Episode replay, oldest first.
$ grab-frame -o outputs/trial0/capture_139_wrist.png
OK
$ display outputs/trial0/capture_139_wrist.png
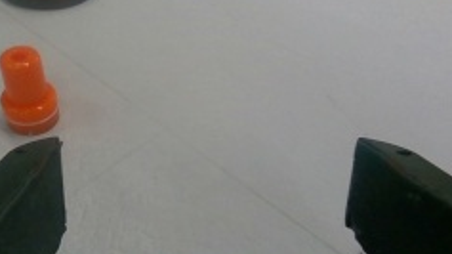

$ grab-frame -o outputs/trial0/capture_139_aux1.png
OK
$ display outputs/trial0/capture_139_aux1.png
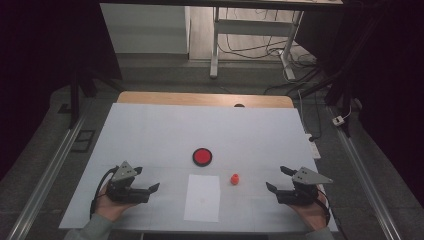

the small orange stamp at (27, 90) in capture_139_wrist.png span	0.04 meters
